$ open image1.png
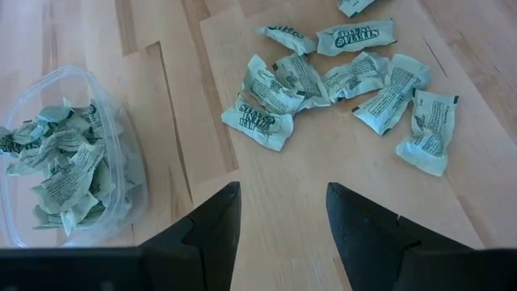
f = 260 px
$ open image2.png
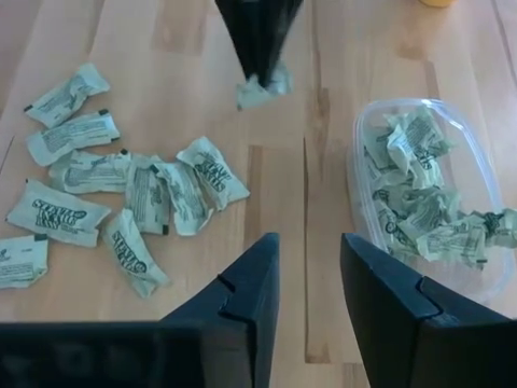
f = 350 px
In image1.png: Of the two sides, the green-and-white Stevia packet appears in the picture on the right.
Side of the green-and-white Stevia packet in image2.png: left.
